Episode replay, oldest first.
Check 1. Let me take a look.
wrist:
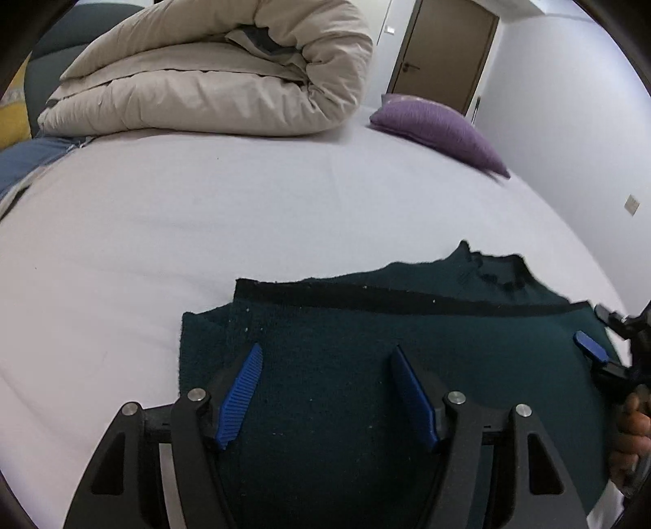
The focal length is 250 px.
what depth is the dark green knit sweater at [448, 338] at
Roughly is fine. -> About 13 centimeters.
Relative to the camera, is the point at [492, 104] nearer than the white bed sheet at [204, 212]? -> No.
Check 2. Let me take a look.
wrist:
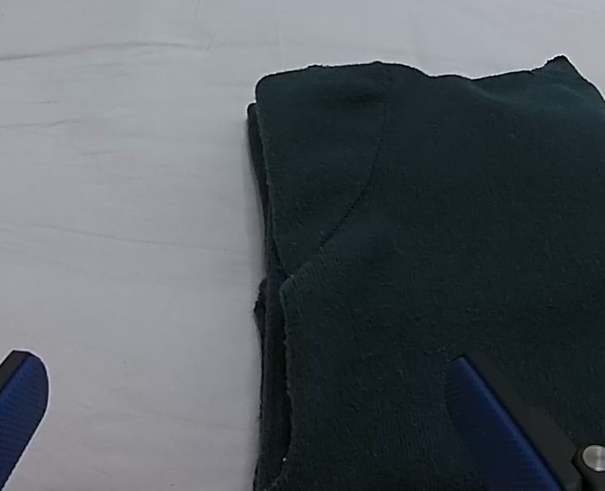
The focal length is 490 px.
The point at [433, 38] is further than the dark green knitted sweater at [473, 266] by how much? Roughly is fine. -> About 17 centimeters.
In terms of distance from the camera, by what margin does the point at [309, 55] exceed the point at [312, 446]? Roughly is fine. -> About 20 centimeters.
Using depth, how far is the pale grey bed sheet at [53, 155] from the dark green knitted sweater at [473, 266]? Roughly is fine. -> About 26 centimeters.
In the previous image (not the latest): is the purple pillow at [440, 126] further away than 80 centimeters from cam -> No.
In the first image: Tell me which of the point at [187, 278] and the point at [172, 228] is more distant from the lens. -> The point at [172, 228].
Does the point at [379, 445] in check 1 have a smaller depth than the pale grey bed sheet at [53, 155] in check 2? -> Yes.
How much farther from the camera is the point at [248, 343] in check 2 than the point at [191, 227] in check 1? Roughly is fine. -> 4 centimeters.
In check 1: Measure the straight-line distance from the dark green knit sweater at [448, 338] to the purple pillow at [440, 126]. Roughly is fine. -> About 63 centimeters.
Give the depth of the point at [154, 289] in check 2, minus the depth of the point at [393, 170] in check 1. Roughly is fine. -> -12 centimeters.
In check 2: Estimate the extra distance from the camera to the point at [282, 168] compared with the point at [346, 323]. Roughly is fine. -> About 6 centimeters.
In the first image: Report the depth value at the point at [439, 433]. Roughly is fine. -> About 6 centimeters.
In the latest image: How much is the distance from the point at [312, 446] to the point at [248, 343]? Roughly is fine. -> About 7 centimeters.
